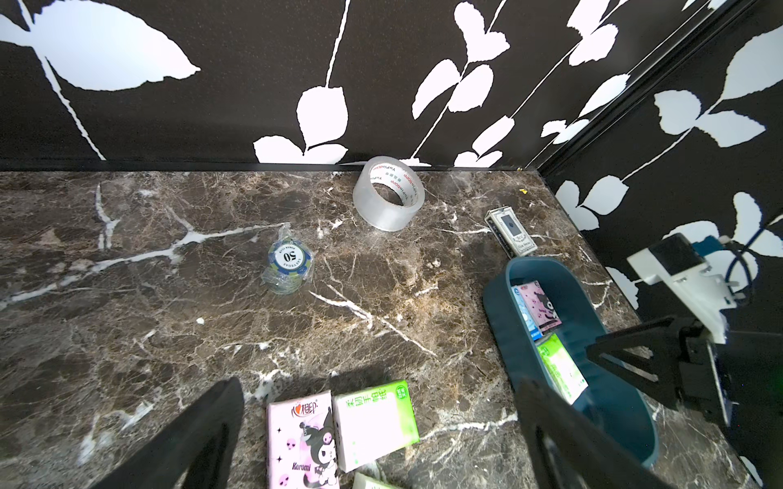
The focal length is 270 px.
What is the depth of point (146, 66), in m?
0.256
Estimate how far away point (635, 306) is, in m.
0.655
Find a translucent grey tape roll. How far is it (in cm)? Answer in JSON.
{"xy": [384, 170], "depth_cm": 42.4}
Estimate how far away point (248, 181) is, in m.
0.349
